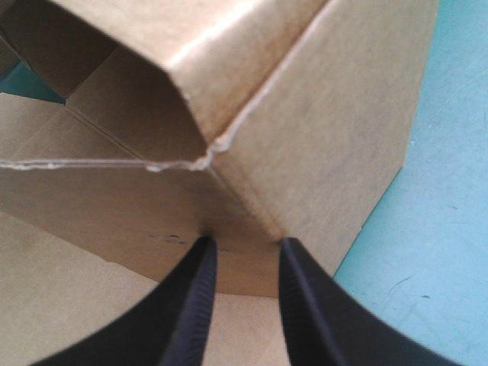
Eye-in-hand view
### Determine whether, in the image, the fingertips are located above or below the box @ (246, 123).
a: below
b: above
a

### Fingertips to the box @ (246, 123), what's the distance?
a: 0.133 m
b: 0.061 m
b

